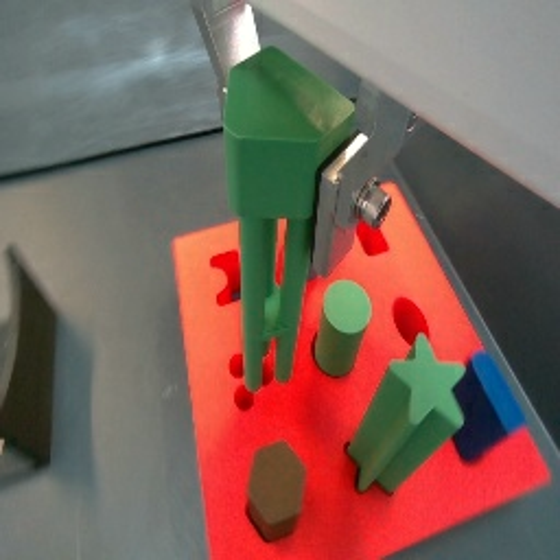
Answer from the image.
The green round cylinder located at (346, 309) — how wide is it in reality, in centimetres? about 2.8 cm
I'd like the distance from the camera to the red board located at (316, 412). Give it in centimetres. about 24.7 cm
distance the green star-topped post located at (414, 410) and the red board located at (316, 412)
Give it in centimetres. about 11.0 cm
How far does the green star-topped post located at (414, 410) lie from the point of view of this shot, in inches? about 5.7 in
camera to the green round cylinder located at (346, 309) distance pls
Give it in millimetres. about 228 mm
